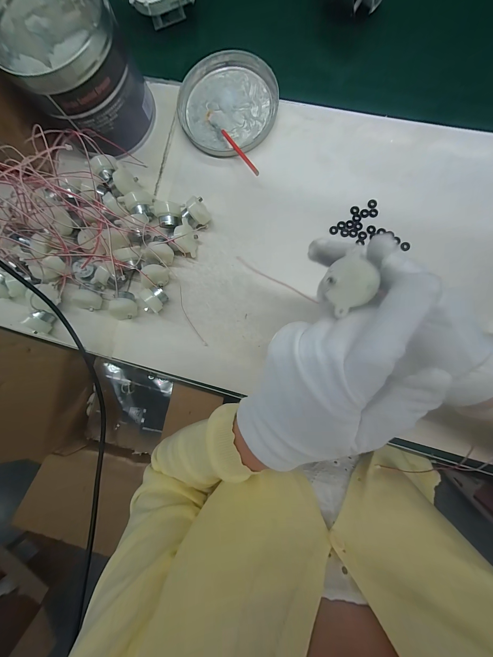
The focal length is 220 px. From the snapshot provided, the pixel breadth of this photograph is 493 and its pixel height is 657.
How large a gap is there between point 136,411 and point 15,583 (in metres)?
1.135

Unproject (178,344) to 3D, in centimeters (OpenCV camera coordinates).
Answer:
(-8.9, 2.0, 29.4)

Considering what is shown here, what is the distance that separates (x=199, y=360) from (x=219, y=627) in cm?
21.3

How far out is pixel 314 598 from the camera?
15.5 cm

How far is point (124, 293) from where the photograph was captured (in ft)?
0.932

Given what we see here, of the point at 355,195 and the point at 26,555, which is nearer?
the point at 355,195

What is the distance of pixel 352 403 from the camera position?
133 millimetres

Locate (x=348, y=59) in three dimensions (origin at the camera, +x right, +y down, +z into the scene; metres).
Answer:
(0.161, -0.424, 0.354)

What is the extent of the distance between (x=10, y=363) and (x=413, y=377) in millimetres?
708

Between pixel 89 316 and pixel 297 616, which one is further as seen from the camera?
pixel 89 316

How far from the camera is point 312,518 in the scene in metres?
0.198

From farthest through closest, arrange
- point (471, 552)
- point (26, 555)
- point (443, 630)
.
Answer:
point (26, 555) > point (471, 552) > point (443, 630)

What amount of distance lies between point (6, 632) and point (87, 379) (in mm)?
1271

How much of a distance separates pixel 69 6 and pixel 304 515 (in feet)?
1.945

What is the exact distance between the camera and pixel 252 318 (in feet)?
0.940

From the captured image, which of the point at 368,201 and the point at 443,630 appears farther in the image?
the point at 368,201

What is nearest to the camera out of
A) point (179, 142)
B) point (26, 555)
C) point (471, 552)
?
point (471, 552)

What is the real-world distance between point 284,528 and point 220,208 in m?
0.349

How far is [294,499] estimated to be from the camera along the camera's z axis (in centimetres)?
21.0

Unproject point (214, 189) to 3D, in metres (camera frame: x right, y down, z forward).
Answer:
(-0.043, -0.185, 0.299)

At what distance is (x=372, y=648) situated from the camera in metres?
0.136

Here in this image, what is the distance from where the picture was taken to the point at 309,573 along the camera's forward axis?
0.165 m

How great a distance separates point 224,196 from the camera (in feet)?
0.973
